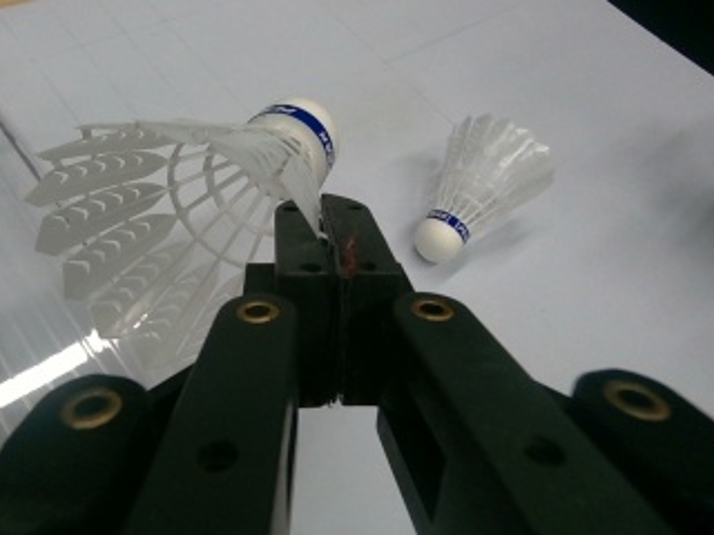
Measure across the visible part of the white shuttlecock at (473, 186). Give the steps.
Actual span ≈ 4.6 cm
Endpoints: (446, 151), (496, 217)
Span in pixels = √((496 − 446)² + (217 − 151)²) = 83 px
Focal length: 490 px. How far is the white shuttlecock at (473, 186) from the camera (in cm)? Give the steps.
Distance from the camera = focal length × actual span / span in pixels = 490 × 4.6 / 83 = 27.2 cm
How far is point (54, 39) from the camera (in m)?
0.30
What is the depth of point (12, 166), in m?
0.25
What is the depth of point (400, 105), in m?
0.33
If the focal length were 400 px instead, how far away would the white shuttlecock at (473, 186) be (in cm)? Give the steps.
Distance from the camera = focal length × actual span / span in pixels = 400 × 4.6 / 83 = 22.2 cm
